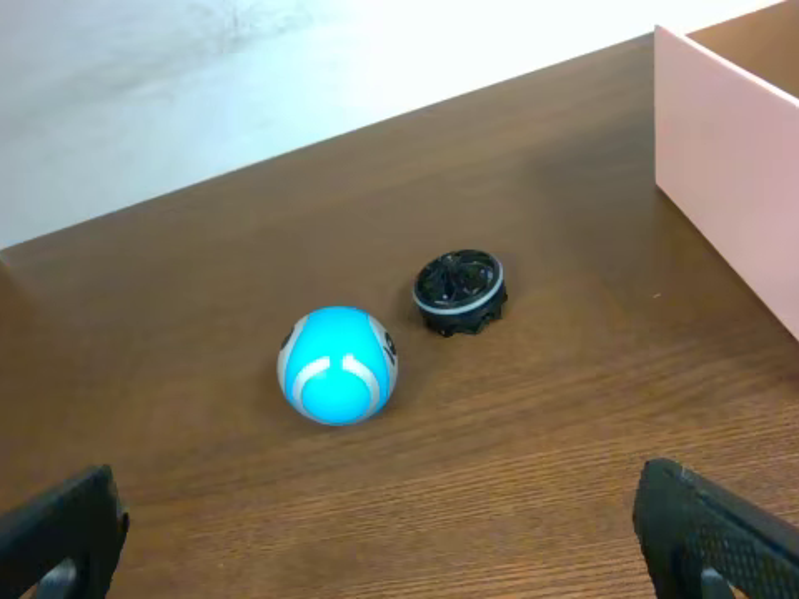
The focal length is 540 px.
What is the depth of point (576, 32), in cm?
52.5
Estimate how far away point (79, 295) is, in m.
0.51
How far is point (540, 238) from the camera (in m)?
0.35
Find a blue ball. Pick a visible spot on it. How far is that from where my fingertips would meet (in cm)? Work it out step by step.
Where the fingertips would meet: pixel (378, 491), depth ≈ 9.5 cm
Blue ball: pixel (337, 366), depth ≈ 25.0 cm
Forward = object depth - fingertip depth = 25.0 - 9.5 = 15.5 cm
Right of the fingertips ≈ -2.1 cm
Down from the fingertips ≈ -0.3 cm
Straight-line distance = sqrt(forward^2 + right^2 + down^2) = sqrt(15.5^2 + (-2.1)^2 + (-0.3)^2) = 15.6 cm
